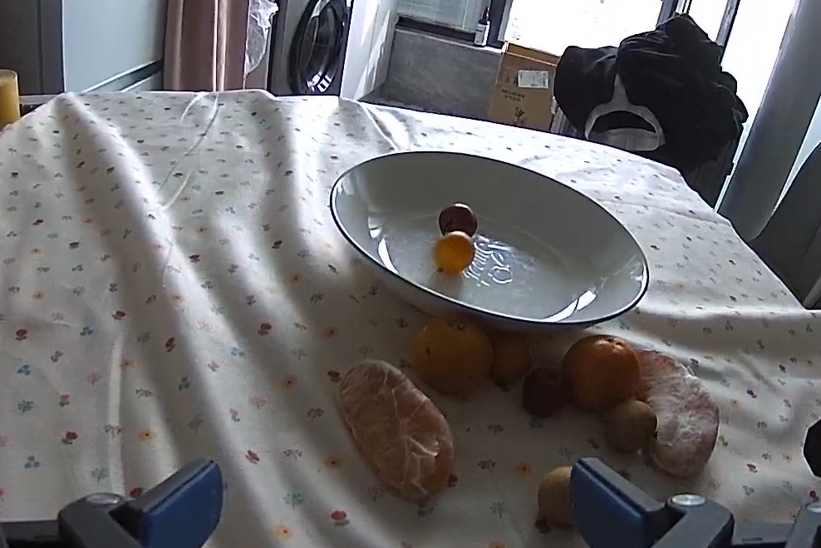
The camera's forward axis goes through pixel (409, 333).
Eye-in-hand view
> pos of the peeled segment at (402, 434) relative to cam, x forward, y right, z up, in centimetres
(26.1, 0.2, -4.9)
